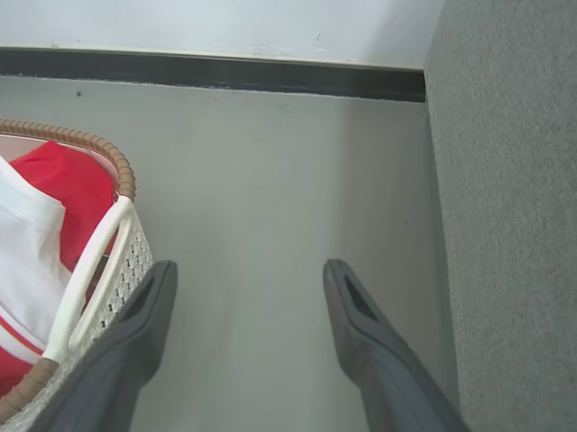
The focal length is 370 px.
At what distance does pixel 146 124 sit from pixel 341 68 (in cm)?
26.7

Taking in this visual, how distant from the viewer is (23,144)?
11.82 inches

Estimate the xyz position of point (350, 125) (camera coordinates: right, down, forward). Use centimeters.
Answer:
(7.9, -11.4, 49.8)

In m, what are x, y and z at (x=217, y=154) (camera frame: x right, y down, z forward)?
(-0.089, -0.076, 0.473)

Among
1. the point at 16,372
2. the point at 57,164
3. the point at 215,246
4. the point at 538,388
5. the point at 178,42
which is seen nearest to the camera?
the point at 538,388

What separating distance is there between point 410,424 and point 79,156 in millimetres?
293

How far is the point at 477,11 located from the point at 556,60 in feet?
0.426

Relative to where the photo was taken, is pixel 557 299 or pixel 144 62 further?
pixel 144 62

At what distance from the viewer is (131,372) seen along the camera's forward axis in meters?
0.073

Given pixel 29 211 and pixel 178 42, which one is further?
pixel 178 42

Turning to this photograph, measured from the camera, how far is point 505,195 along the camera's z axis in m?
0.199

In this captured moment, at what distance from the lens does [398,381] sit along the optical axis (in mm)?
69

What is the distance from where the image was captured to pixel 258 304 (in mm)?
355

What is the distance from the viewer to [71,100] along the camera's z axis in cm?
54.4

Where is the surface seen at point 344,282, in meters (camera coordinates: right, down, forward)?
(0.015, 0.018, 0.098)

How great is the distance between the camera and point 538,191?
17.2 centimetres

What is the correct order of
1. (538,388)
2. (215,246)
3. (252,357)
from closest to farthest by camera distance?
1. (538,388)
2. (252,357)
3. (215,246)

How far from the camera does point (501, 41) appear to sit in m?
0.238

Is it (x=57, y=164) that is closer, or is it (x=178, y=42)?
(x=57, y=164)

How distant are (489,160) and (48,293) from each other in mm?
273

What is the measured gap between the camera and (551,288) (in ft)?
0.488

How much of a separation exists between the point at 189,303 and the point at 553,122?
1.014ft

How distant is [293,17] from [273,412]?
434 millimetres
